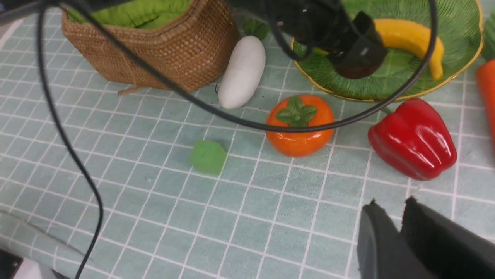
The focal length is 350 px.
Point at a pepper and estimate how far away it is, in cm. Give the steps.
Location: (414, 137)
Edges: (392, 113), (439, 175)
Span in the image = √((439 - 392)² + (175 - 113)²) = 78 px
Actual span ≈ 8.3 cm
Distance = focal length × actual span / span in the image = 350 × 8.3 / 78 = 37.2 cm
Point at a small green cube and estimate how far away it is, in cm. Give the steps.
Location: (207, 156)
Edges: (190, 153), (225, 161)
Span in the image = √((225 - 190)² + (161 - 153)²) = 36 px
Actual span ≈ 5.0 cm
Distance = focal length × actual span / span in the image = 350 × 5.0 / 36 = 48.6 cm
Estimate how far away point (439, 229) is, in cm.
9.2
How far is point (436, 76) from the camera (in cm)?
45.6
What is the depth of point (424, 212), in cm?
10.1
